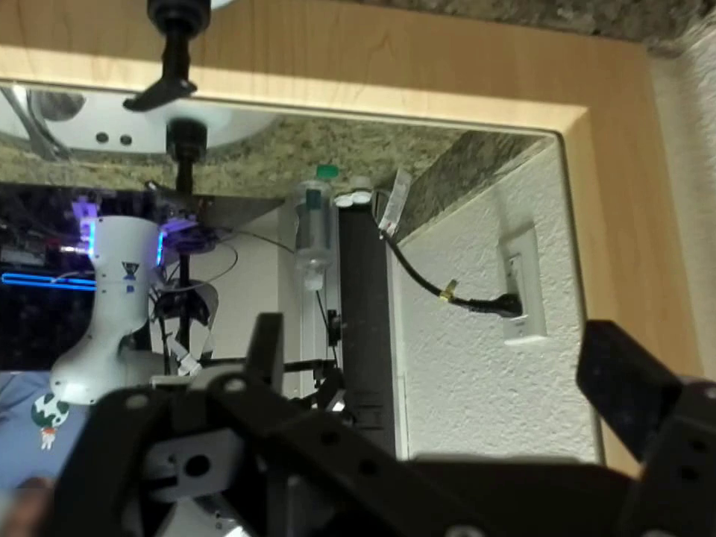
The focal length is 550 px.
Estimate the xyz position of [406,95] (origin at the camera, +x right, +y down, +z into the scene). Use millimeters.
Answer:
(29, -102, 324)

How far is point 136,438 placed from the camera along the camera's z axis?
0.094m

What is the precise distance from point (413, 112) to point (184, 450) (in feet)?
0.881

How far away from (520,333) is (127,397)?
472mm

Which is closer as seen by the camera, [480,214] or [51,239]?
[480,214]

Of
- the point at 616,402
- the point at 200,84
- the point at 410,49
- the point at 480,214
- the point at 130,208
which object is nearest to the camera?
the point at 616,402

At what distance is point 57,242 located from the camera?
1.190 metres

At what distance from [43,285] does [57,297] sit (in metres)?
0.046

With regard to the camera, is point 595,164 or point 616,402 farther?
point 595,164

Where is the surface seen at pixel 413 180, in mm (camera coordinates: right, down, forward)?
(78, -125, 781)

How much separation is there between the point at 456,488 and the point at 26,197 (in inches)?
48.77

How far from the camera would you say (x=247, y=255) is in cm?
179.8

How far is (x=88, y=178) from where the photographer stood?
785 mm

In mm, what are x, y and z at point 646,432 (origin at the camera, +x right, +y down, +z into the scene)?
(68, 39, 132)

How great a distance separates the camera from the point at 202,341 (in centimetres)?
140.7

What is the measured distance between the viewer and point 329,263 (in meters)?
0.805

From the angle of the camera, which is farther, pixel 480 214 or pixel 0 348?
pixel 0 348

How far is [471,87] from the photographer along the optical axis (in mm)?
335

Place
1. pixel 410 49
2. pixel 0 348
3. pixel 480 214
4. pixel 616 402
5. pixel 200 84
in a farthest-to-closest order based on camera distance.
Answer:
pixel 0 348, pixel 480 214, pixel 410 49, pixel 200 84, pixel 616 402

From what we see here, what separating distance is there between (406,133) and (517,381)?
30.4cm

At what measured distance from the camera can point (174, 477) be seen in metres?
0.111

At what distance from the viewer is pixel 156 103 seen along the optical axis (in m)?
0.232

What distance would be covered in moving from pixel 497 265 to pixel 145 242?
798 millimetres
